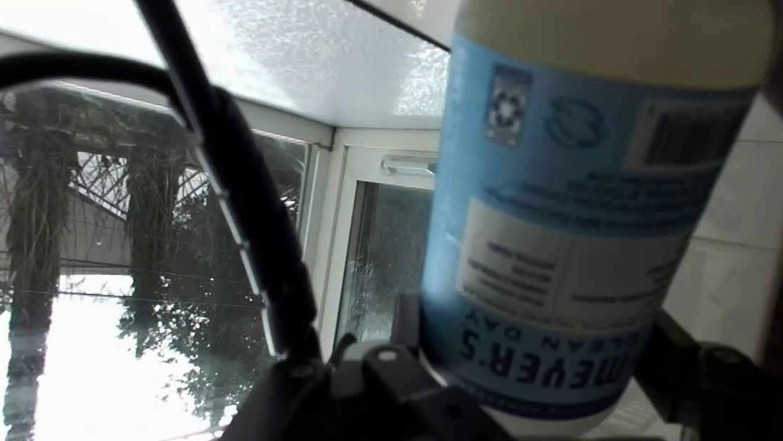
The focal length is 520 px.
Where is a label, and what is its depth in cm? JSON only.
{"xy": [552, 214], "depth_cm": 10.0}
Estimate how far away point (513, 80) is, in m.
0.09
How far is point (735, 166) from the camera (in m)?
0.33
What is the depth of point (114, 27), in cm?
30.9
